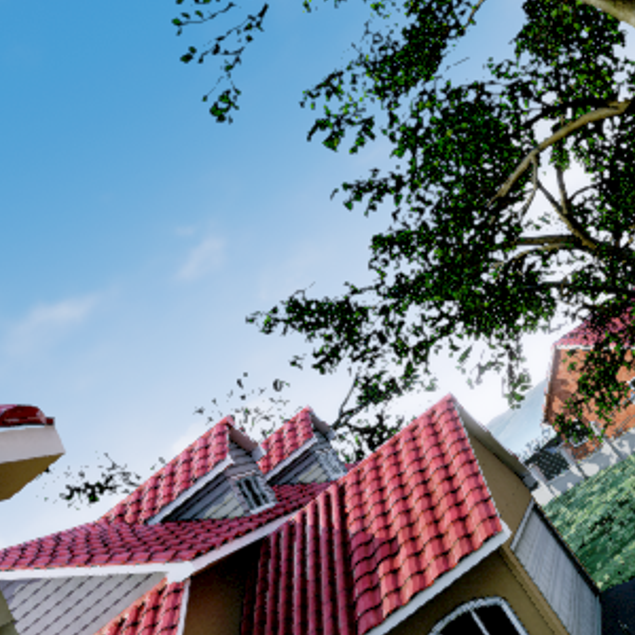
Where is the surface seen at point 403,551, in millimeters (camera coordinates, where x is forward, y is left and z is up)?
(13908, -1768, -4312)

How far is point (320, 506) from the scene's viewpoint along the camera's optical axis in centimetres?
1708

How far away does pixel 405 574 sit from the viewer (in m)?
13.4

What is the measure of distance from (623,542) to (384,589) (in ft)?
40.9

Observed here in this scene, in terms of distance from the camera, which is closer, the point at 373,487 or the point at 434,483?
the point at 434,483

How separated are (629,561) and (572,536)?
30.6 ft

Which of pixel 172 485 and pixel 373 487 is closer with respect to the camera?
pixel 373 487

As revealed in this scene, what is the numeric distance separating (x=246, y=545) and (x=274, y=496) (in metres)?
3.72

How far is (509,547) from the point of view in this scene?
13.3 meters

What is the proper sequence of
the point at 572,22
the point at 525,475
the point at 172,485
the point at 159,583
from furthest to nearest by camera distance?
1. the point at 172,485
2. the point at 525,475
3. the point at 159,583
4. the point at 572,22

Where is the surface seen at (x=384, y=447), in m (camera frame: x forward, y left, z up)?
(16.86, -1.72, -2.92)

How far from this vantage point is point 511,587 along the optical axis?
12.9 m

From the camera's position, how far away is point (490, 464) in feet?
54.6

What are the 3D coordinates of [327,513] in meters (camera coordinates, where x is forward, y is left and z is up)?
(16.74, -0.37, -4.30)

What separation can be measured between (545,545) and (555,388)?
2771 centimetres

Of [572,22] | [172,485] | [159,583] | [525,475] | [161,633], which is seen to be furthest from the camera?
[172,485]

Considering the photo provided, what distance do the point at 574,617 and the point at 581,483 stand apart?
90.7 ft

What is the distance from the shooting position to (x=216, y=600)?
16.2 m

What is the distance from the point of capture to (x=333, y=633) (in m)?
13.9

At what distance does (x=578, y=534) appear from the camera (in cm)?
2702

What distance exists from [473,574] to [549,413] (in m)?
32.9

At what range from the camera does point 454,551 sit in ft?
42.6

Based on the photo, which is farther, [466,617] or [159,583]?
[159,583]
